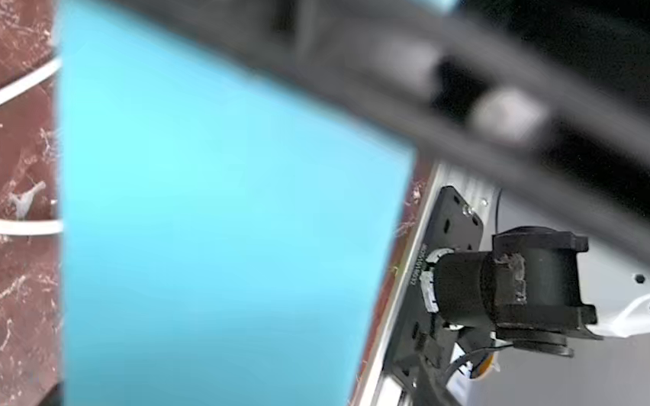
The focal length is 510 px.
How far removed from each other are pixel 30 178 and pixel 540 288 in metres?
0.38

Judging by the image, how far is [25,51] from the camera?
300 mm

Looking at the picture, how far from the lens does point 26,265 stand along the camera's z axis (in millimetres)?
297

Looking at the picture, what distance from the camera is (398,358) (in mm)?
502

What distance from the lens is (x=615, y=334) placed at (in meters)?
0.41

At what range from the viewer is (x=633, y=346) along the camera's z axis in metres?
0.84

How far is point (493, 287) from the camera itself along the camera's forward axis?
1.574ft

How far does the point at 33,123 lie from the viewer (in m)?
0.30

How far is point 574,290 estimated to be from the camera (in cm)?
43.0

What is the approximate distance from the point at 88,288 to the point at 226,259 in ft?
0.05

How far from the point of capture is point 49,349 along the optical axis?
305mm

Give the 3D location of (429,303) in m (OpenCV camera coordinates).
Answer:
(0.093, 0.083, 0.530)

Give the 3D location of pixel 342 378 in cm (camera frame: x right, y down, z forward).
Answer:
(0.2, 2.2, 7.8)

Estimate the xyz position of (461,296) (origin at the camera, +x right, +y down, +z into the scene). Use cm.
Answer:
(11.6, 7.2, 50.0)
